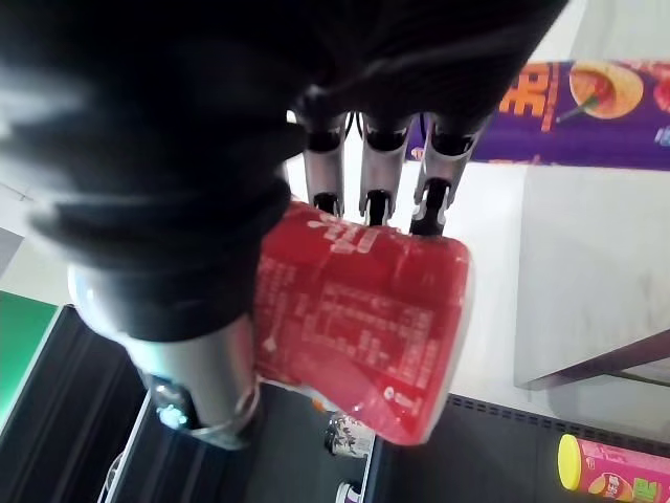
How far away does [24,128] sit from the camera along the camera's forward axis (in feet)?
0.139

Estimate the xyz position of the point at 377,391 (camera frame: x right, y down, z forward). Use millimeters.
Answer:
(14, 36, 92)

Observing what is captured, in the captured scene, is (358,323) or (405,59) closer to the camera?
(405,59)

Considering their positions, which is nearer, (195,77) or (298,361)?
(195,77)

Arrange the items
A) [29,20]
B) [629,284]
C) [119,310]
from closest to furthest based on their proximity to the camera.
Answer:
[29,20] → [119,310] → [629,284]

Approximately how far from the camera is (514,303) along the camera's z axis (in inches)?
31.66

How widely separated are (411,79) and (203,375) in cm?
8.3

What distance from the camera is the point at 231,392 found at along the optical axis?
0.274ft

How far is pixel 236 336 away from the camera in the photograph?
75mm

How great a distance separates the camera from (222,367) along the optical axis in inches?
3.04

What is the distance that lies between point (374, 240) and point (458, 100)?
0.144 ft

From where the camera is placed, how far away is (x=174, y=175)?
0.048m

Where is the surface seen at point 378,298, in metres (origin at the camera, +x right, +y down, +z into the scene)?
(0.015, 0.010, 0.094)

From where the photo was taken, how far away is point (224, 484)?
2.379 ft

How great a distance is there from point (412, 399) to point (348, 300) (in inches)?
1.29

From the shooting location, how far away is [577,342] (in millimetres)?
402

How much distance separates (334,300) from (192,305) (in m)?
0.044

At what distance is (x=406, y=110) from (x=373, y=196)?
0.241ft

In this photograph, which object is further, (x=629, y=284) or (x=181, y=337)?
(x=629, y=284)

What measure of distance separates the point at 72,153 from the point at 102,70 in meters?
0.013

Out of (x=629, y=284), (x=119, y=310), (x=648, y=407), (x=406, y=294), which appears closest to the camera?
(x=119, y=310)

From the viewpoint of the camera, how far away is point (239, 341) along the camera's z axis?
0.253 ft

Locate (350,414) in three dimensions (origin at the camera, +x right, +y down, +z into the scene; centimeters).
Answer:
(0.7, 4.6, 9.8)
